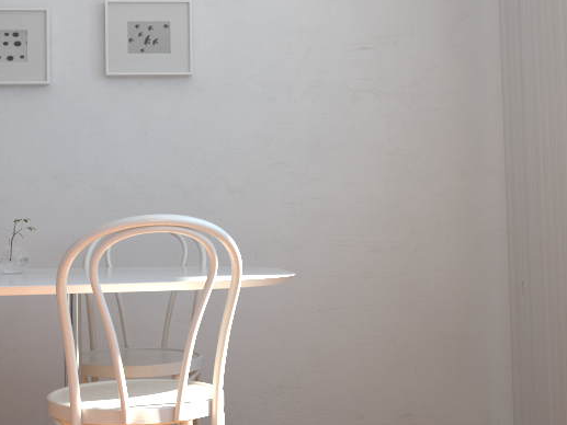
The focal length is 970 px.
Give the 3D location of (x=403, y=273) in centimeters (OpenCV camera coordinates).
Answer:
(43, 22, 362)

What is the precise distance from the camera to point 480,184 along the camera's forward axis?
3.67 metres

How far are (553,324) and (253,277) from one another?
1.27 meters

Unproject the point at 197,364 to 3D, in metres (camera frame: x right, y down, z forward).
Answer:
(-0.25, 0.43, 2.79)

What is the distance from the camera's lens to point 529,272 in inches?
130

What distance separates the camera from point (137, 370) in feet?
8.70

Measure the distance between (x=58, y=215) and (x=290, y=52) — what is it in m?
1.03

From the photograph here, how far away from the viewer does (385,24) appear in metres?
3.63

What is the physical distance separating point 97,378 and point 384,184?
4.23 ft

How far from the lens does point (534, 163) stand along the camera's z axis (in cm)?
325

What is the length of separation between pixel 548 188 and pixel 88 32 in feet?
5.49

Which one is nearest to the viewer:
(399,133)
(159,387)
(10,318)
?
(159,387)

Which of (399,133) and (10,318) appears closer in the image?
(10,318)

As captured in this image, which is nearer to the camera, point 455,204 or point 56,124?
point 56,124

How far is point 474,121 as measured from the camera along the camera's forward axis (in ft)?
12.1

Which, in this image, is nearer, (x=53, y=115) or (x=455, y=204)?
(x=53, y=115)

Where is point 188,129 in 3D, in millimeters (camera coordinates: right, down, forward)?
(-347, -301, 3507)

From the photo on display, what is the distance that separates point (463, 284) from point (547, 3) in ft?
3.57

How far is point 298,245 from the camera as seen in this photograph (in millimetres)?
3564

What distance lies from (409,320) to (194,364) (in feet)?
3.66

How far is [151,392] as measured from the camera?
2.25 metres

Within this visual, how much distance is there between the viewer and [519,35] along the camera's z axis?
3321 mm

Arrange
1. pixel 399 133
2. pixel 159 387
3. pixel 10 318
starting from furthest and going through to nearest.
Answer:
pixel 399 133 > pixel 10 318 > pixel 159 387
